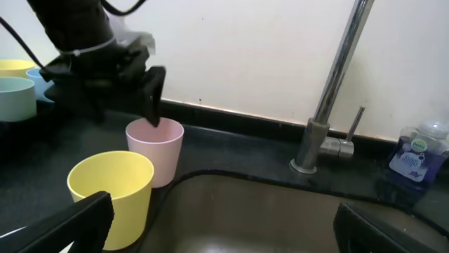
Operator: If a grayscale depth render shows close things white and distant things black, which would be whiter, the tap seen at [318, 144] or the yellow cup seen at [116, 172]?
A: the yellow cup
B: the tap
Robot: A: the yellow cup
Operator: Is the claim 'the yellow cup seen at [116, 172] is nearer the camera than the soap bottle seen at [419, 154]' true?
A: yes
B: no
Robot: A: yes
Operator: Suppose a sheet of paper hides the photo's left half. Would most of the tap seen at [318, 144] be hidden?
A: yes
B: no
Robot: B: no
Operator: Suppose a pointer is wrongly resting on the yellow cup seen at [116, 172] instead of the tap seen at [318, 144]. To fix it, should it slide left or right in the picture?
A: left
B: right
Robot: B: right
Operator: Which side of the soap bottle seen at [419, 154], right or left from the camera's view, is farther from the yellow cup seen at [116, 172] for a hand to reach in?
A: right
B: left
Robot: A: right
